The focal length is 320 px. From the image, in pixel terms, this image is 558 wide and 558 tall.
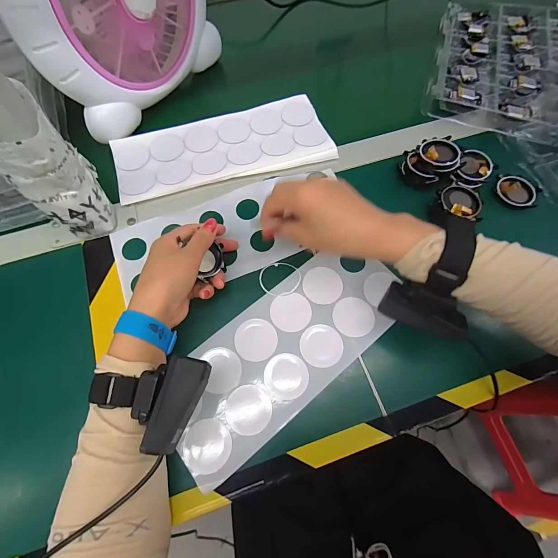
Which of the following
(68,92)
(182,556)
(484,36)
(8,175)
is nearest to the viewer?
(8,175)

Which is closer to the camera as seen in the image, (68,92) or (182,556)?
(68,92)

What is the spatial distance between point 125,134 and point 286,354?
364 mm

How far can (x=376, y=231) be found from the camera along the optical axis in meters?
0.25

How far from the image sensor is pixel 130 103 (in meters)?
0.42

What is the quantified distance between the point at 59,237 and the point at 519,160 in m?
0.58

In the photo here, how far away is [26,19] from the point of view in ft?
0.99

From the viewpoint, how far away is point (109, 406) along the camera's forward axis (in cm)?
23.6

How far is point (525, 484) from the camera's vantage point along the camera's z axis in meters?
0.78

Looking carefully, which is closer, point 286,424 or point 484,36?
point 286,424

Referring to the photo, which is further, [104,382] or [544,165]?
[544,165]

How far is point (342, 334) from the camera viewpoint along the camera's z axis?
325mm

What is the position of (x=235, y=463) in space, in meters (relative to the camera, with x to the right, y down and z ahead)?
(-0.038, 0.161, 0.277)

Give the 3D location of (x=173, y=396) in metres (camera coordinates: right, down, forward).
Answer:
(-0.079, 0.088, 0.237)

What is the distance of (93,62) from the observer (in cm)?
35.6

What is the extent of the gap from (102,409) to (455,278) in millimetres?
287

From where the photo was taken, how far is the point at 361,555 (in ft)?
1.16

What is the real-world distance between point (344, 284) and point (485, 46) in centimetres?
45.0

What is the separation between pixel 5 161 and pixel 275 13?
21.25 inches

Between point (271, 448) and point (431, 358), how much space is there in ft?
0.58

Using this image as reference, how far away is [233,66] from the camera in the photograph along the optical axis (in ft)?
1.94

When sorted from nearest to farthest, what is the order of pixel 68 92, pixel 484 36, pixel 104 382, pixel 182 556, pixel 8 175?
pixel 104 382
pixel 8 175
pixel 68 92
pixel 484 36
pixel 182 556

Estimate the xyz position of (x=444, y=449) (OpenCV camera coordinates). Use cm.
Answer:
(49.6, 50.9, 94.8)
